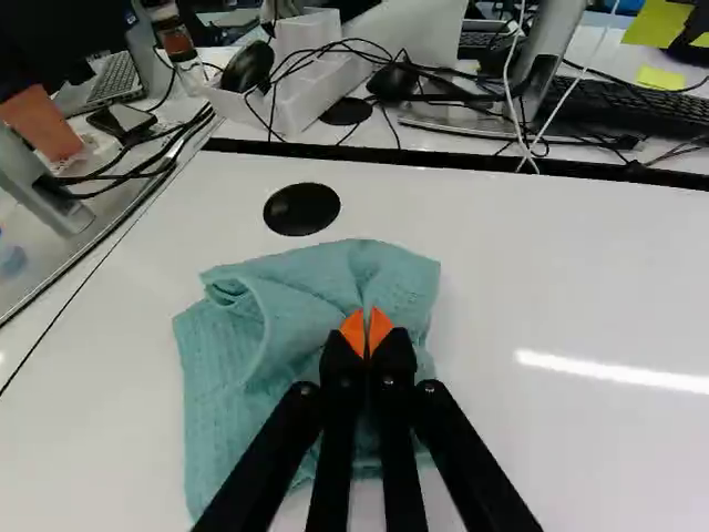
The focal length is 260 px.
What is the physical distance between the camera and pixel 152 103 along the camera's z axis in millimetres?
566

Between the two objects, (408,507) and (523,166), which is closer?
(408,507)

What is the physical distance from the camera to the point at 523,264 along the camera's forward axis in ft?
0.815

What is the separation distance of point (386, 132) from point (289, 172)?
0.148 metres

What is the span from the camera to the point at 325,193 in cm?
31.1

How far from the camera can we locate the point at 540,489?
158 mm

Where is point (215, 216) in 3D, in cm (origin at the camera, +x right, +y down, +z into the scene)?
(-16.9, -6.7, 29.6)

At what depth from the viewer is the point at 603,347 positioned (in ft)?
0.668

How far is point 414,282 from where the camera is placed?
215mm

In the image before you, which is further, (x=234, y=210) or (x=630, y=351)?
(x=234, y=210)

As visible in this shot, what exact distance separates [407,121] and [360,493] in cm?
41.8

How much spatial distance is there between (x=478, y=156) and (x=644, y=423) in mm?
306

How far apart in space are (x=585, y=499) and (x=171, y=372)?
29.4 cm

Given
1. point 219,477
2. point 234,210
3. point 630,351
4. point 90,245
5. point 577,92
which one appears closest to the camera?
point 219,477

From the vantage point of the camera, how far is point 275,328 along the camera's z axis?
179 millimetres

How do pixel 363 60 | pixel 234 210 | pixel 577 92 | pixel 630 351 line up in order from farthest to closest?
pixel 363 60 → pixel 577 92 → pixel 234 210 → pixel 630 351

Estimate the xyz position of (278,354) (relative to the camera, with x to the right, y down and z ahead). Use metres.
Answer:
(-0.058, 0.052, 0.176)

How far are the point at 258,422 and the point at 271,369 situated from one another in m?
0.033

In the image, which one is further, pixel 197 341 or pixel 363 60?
pixel 363 60

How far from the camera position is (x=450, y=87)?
36.4cm

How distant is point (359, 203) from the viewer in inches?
11.91

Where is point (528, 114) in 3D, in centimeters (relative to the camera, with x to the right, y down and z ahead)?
(21.4, -21.2, 34.1)

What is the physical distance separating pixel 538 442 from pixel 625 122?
16.36 inches
